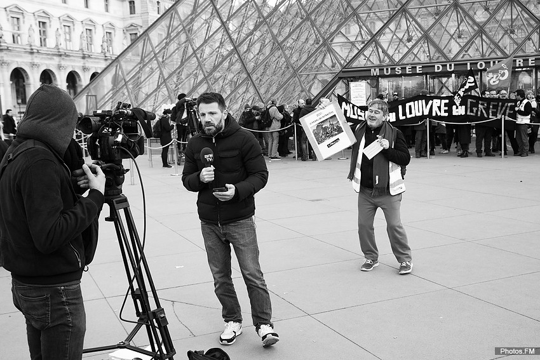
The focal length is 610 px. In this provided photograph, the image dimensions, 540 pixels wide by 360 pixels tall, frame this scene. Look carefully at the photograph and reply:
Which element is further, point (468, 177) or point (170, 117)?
point (170, 117)

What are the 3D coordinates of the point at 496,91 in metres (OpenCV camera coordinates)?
(6.80, -2.67, 18.41)

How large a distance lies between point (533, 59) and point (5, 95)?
198ft

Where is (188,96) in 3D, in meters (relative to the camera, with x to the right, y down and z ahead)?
(-3.05, -3.11, 22.89)

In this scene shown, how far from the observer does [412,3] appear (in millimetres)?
21688

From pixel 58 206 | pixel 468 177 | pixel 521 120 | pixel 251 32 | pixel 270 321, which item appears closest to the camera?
pixel 58 206

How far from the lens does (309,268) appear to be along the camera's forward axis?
6.30m

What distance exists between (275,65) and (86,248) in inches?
826

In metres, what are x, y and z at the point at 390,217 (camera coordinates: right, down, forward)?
(1.19, 0.37, 6.05)

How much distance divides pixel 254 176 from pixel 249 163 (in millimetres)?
98

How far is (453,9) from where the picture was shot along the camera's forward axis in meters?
21.2

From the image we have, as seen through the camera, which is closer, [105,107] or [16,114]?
[105,107]

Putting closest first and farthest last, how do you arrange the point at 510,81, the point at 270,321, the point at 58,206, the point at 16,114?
the point at 58,206 < the point at 270,321 < the point at 510,81 < the point at 16,114

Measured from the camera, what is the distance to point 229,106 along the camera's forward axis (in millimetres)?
23500

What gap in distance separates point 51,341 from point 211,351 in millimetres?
1216

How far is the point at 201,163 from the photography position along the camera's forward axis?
4469mm

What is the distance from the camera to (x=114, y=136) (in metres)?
3.31

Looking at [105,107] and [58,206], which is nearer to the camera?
[58,206]

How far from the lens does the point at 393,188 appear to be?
6031 millimetres

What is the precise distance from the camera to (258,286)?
434 cm

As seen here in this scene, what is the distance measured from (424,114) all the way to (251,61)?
8.65 meters

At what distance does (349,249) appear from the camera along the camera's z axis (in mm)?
7027

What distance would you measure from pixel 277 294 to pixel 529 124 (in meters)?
12.7
